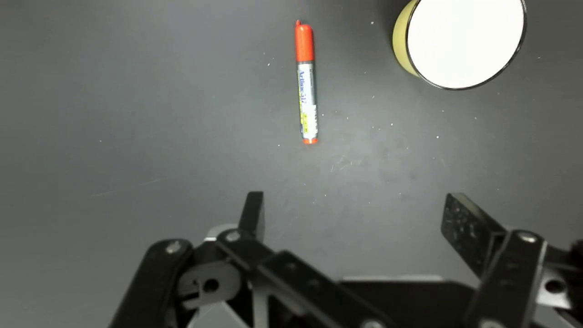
**Distance of the pen @ (306, 86) from the lens? A rough figure will do.**
Around 375 mm.

**How far is pixel (125, 126) from me, looking through this camera? A rough figure will do.**
Around 422 mm.

**what is distance between the pen @ (306, 86) and pixel (517, 312)
A rough figure will do.**
Around 326 mm.

